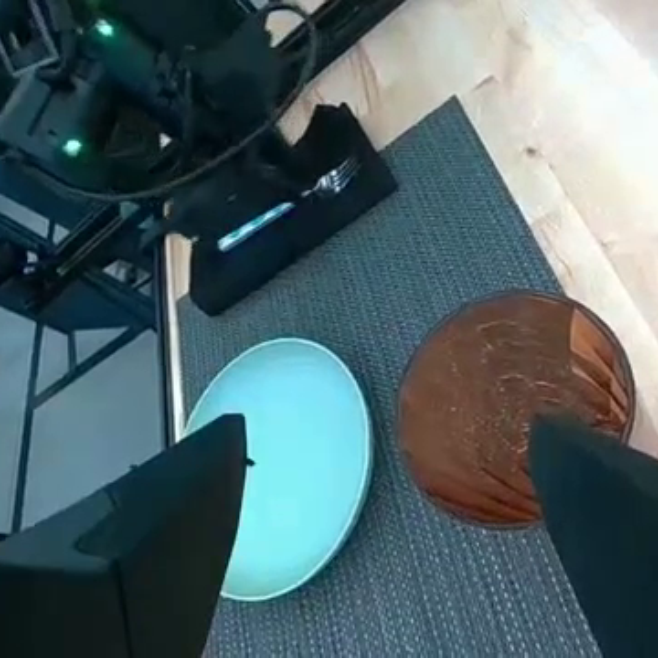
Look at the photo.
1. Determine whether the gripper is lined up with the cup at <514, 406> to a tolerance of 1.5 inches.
no
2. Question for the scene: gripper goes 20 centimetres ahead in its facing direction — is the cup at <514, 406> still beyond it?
no
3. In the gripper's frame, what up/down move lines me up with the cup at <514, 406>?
1.7 inches down
